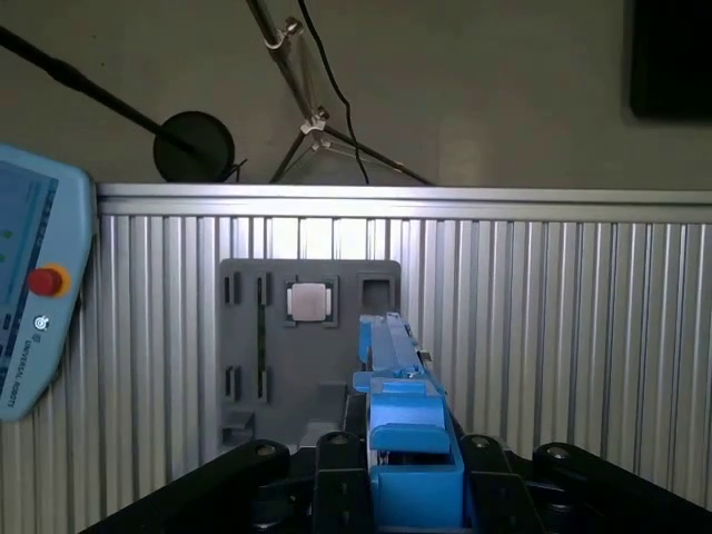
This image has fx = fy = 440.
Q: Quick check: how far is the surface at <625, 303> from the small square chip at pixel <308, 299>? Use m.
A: 0.367 m or so.
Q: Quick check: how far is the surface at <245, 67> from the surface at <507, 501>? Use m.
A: 1.392 m or so.
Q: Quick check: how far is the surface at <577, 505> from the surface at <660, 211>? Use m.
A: 0.512 m or so.
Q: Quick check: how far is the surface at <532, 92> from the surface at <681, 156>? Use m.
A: 0.479 m or so.
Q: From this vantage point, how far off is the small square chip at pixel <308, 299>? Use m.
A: The depth is 0.489 m.
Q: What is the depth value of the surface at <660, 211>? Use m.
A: It's roughly 0.503 m from the lens.
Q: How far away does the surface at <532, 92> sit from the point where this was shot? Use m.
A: Close to 1.281 m.
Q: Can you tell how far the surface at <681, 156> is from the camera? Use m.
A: Close to 1.284 m.
